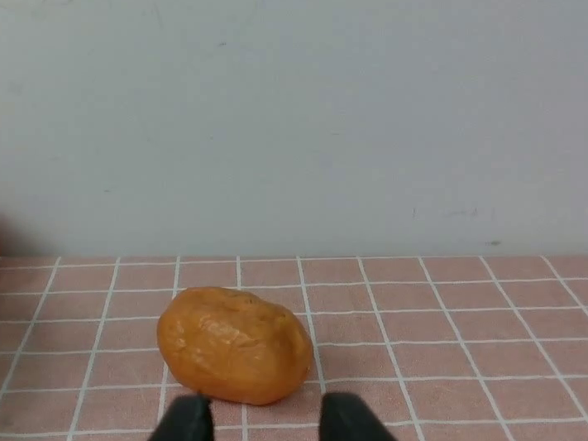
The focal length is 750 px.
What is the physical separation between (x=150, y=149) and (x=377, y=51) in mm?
182

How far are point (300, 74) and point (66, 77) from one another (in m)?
0.170

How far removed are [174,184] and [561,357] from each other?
0.303 metres

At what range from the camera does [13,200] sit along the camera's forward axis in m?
0.582

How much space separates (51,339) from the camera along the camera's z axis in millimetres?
496

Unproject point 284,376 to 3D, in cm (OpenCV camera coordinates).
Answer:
(-0.5, 8.6, 40.9)

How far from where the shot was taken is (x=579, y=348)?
488mm

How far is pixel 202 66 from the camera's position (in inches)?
21.49

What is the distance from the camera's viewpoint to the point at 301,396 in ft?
1.447

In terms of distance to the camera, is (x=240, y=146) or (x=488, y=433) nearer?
(x=488, y=433)

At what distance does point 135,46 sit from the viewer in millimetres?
537

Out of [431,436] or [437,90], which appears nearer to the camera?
[431,436]

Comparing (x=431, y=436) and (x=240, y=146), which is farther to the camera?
(x=240, y=146)

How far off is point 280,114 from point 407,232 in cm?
14.3

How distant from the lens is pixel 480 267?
587 mm

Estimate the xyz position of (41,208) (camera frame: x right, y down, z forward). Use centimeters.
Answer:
(-20.1, -0.9, 58.6)

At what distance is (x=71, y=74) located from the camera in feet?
1.778

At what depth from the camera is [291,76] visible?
1.812 feet

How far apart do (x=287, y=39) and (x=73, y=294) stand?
244 millimetres

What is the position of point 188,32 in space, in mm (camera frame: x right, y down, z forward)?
(-75, -133, 535)

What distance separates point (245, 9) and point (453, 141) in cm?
18.4
